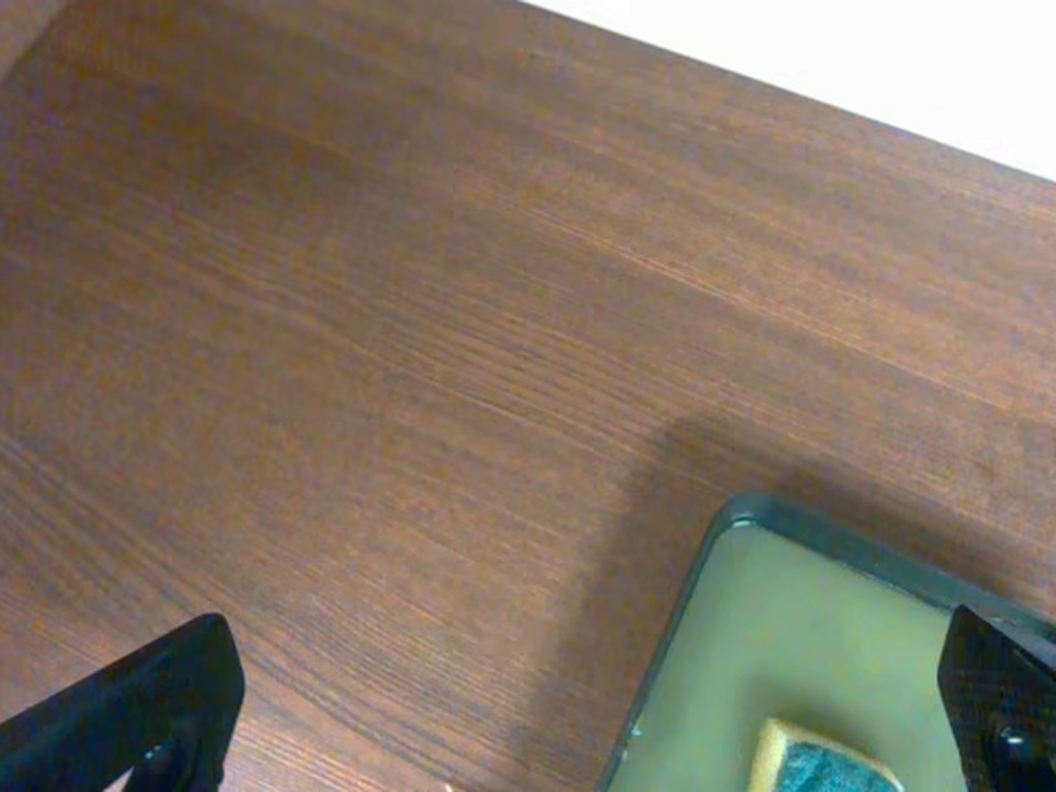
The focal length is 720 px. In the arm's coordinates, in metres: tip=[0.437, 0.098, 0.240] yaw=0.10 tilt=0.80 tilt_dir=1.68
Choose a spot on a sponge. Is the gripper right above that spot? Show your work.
Sponge: at (797, 755)
Going straight down, the gripper lands at: (596, 654)
Gap right in the picture ≈ 0.085 m
Gap up in the picture ≈ -0.040 m
Picture right, in the arm's axes = (cos(yaw), sin(yaw)) = (cos(0.10), sin(0.10)) = (0.995, 0.100)
Picture up, in the arm's axes = (-sin(yaw), cos(yaw)) = (-0.100, 0.995)
Move = gap right × picture right + gap up × picture up = 0.085 × (0.995, 0.100) + (-0.040) × (-0.100, 0.995) = (0.089, -0.031) m
Goal = tip + move = (0.437, 0.098) + (0.089, -0.031) = (0.526, 0.067) m
Distance to move = √(0.089² + (-0.031)²) = 0.094 m
Lined up (within 0.02 m)? 0.094 ≥ 0.02, so no
